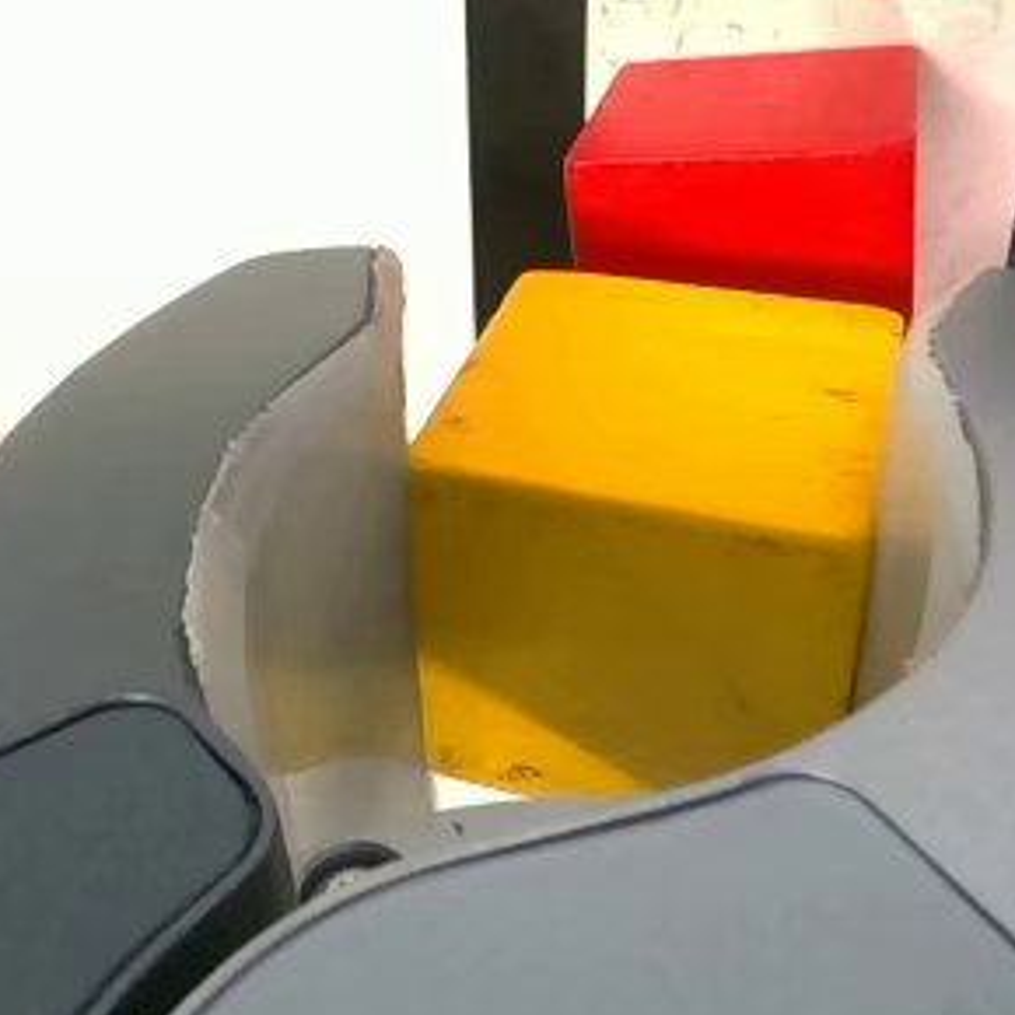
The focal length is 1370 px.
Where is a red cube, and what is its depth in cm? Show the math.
Position in the image: (757, 173)
Opposite edges: (565, 180), (915, 180)
Span in the image = 915 − 565 = 350 px
True span ≈ 4.0 cm
Depth = focal length × true span ÷ span in the image = 1370 × 4.0 ÷ 350 = 15.7 cm
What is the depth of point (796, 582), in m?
0.111
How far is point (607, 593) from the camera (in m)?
0.118
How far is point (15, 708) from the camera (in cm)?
7.5
